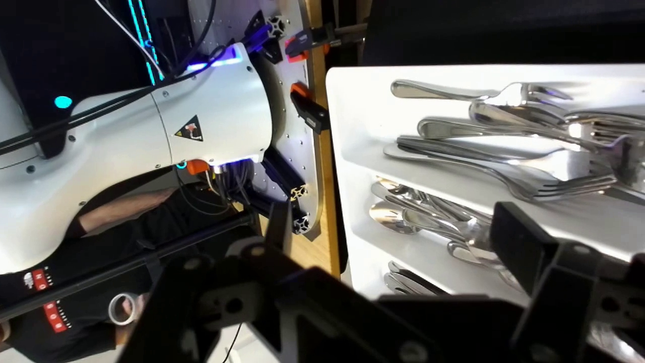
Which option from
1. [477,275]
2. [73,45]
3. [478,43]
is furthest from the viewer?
[73,45]

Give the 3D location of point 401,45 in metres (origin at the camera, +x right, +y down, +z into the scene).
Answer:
(0.070, -0.124, 0.336)

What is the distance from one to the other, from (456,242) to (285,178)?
300mm

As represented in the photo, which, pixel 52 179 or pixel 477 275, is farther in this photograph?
pixel 52 179

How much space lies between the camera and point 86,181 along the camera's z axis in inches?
17.80

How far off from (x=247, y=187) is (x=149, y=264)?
25.1 cm

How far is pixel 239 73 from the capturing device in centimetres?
51.8

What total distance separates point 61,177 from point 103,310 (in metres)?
1.148

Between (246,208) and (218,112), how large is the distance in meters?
0.404

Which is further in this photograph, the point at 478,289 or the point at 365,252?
the point at 365,252

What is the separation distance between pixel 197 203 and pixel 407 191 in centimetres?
81.8

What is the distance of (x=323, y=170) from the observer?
0.529 meters

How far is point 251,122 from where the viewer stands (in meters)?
0.523

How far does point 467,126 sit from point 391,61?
4.16 inches

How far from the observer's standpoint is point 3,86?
1.357 feet

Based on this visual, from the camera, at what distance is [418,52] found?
32.2 centimetres

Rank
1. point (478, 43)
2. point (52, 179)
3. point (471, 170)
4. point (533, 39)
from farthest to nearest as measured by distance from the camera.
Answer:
point (52, 179)
point (471, 170)
point (478, 43)
point (533, 39)

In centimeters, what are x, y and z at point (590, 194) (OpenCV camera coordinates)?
(16.7, 0.8, 23.2)

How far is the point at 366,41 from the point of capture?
37.3 cm

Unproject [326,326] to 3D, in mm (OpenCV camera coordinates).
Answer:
(0, 32, 81)

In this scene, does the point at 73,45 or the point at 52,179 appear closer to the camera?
the point at 52,179

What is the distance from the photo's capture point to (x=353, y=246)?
44.5 cm

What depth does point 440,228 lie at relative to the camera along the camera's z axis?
0.354m
